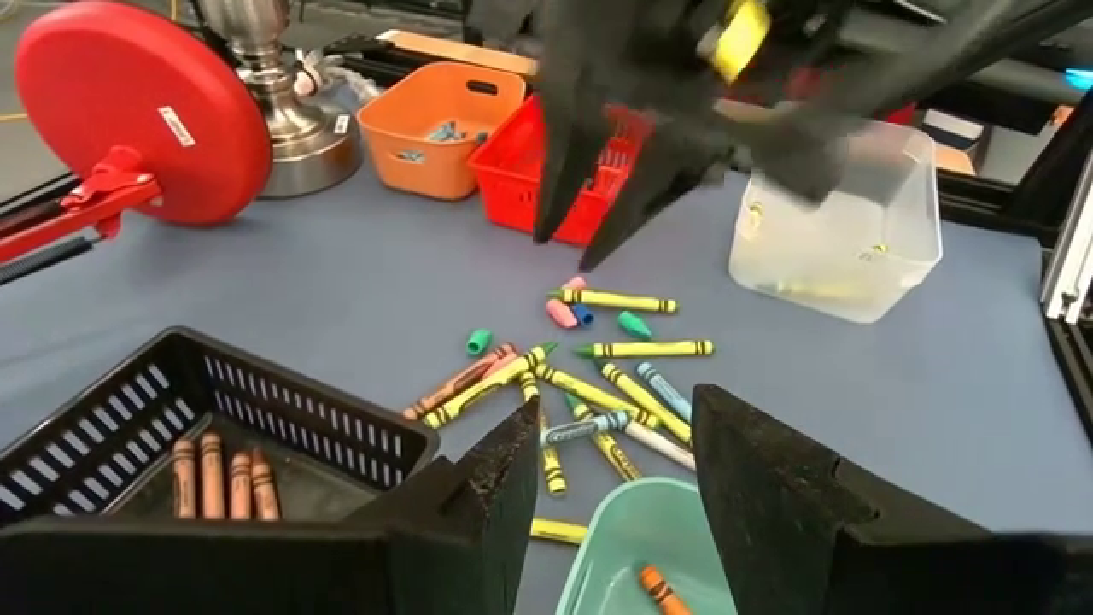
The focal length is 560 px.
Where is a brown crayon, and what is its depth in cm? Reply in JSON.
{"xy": [472, 373], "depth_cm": 32.6}
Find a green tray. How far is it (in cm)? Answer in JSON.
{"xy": [646, 530], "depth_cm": 23.8}
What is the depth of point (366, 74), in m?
0.624
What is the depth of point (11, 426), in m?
0.287
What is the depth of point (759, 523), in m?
0.073
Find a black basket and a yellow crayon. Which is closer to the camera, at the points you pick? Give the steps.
Black basket: at (86, 467), depth ≈ 24.3 cm
Yellow crayon: at (593, 298), depth ≈ 37.5 cm
Depths: 24.3 < 37.5
Closer to the camera: black basket
